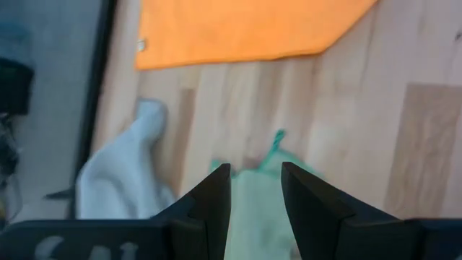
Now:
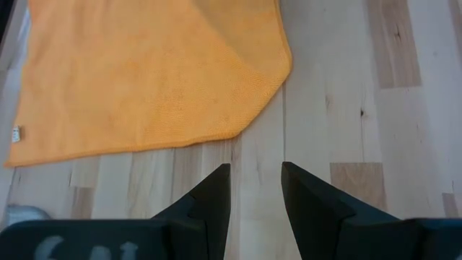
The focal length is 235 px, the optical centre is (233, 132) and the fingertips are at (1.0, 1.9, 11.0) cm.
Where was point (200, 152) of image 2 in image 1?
[285, 66]
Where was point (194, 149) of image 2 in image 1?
[280, 63]
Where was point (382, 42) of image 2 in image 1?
out of view
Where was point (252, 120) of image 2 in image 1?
[339, 38]
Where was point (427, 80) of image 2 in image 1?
out of view
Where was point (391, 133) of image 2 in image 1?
out of view
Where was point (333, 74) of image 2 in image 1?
out of view
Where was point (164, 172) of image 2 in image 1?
[252, 81]
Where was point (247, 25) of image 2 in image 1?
out of view
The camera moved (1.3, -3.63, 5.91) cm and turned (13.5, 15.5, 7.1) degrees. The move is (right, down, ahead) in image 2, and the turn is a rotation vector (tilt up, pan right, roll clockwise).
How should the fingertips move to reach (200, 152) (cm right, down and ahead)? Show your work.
In image 1: (285, 66)
Lens distortion: small
With the camera's turn undone = (285, 66) rotated by (-13.5, -15.5, -7.1) degrees = (215, 122)
Disparity in y = 122 - 152 = -30 px
Pixels from centre = 122 - 132 = -10 px
Depth = (focal length * move down - pixels from centre * move ahead) / disparity = (235 * (-3.63) - (-10) * 5.91) / (-30) = (-853.05 - (-59.1)) / (-30) = -793.95 / (-30) = 26.5 cm
Right of the camera = (x - centre x) * depth / focal length = (200 - 233) * 26.5 / 235 = -3.7 cm
Down from the camera = (y - centre y) * depth / focal length = (152 - 132) * 26.5 / 235 = 2.3 cm
From the fingertips = (right, down, depth) - fingertips = (-3.7, 2.3, 26.5) - (1.0, 1.9, 11.0) = (-4.7, 0.4, 15.5) cm
Between the fingers? no
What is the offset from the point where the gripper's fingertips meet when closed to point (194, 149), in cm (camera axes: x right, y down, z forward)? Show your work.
In image 1: (280, 63)
Lens distortion: small
With the camera's turn undone = (280, 63) rotated by (-13.5, -15.5, -7.1) degrees = (210, 120)
Disparity in y = 120 - 149 = -29 px
Pixels from centre = 120 - 132 = -12 px
Depth = (focal length * move down - pixels from centre * move ahead) / disparity = (235 * (-3.63) - (-12) * 5.91) / (-29) = (-853.05 - (-70.92)) / (-29) = -782.13 / (-29) = 27.0 cm
Right of the camera = (x - centre x) * depth / focal length = (194 - 233) * 27.0 / 235 = -4.5 cm
Down from the camera = (y - centre y) * depth / focal length = (149 - 132) * 27.0 / 235 = 2.0 cm
From the fingertips = (right, down, depth) - fingertips = (-4.5, 2.0, 27.0) - (1.0, 1.9, 11.0) = (-5.5, 0.1, 16.0) cm
Between the fingers? no
